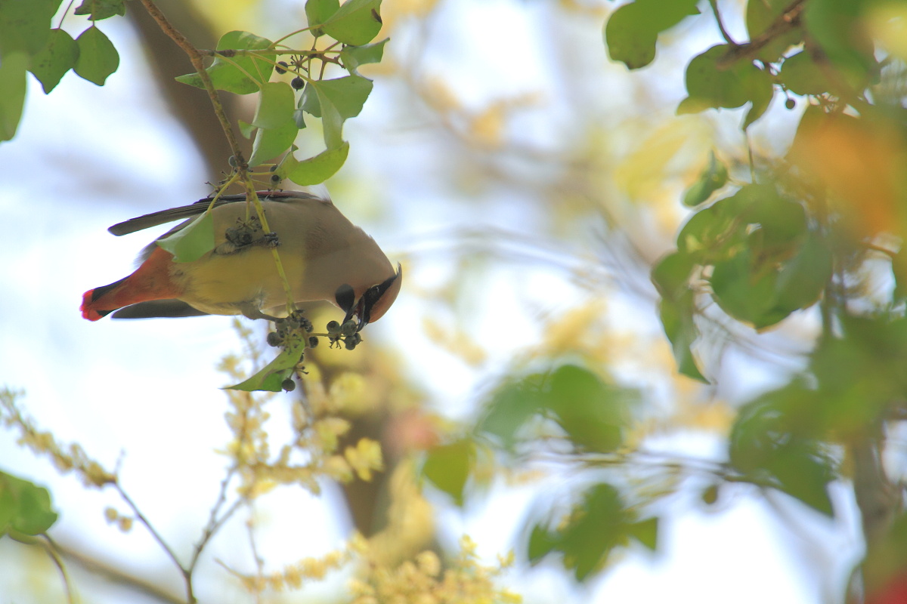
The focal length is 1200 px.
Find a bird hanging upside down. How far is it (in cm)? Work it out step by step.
Pixel: (253, 267)
Edges: (85, 294), (386, 257)
Size in pixels = √((386 - 85)² + (294 - 257)²) = 303 px
True size ≈ 15.0 cm
Distance = focal length × true size / size in pixels = 1200 × 15.0 / 303 = 59.4 cm
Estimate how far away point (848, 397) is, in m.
0.33
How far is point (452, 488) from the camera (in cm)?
35.2
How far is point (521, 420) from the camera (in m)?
0.34
